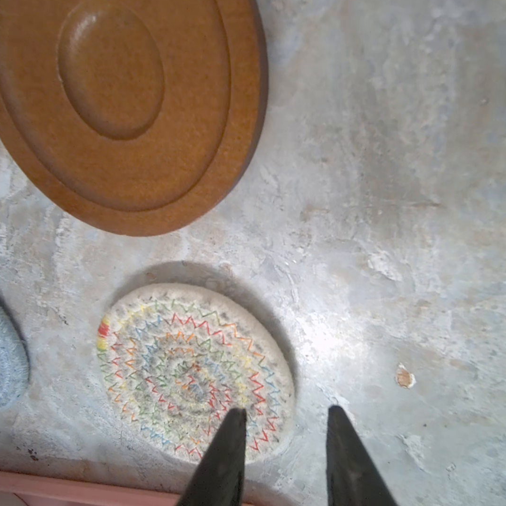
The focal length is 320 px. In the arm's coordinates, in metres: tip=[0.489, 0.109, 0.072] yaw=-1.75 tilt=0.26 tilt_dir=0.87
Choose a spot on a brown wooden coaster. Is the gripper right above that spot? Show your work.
Brown wooden coaster: pixel (114, 36)
Where the gripper would land: (301, 326)
Error right in the picture ≈ -0.064 m
Error up in the picture ≈ 0.106 m
Picture right, in the arm's axes = (cos(yaw), sin(yaw)) = (cos(-1.75), sin(-1.75)) = (-0.178, -0.984)
Picture up, in the arm's axes = (-sin(yaw), cos(yaw)) = (0.984, -0.178)
Move = error right × picture right + error up × picture up = -0.064 × (-0.178, -0.984) + 0.106 × (0.984, -0.178) = (0.116, 0.044) m
Target = tip + move = (0.489, 0.109) + (0.116, 0.044) = (0.605, 0.153) m
Length of the move = √(0.116² + 0.044²) = 0.124 m
Lined up (within 0.02 m)? 0.124 ≥ 0.02, so no
